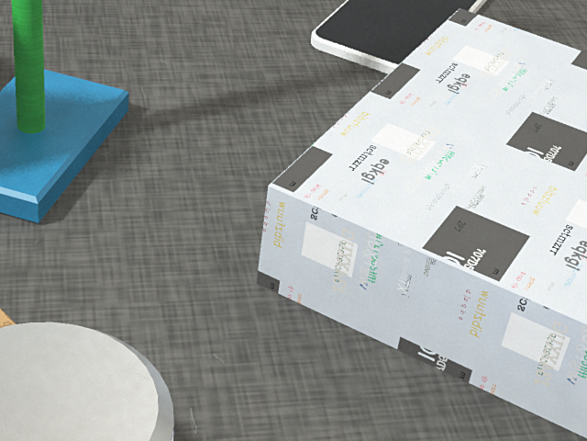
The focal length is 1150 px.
- Between the point at (529,305) and the point at (475,107), how much farther out is the latter? Use cm.
- 10.2 cm
- The point at (356,357) from the point at (62,89), distance? Use cm.
- 21.7 cm
- please estimate depth for the point at (470,82)
Use cm.
- 55.5 cm
- How much further from the lens than the point at (497,325) is the point at (62,89)? Use cm.
- 13.5 cm
- the depth at the point at (356,357)? Use cm.
- 47.6 cm
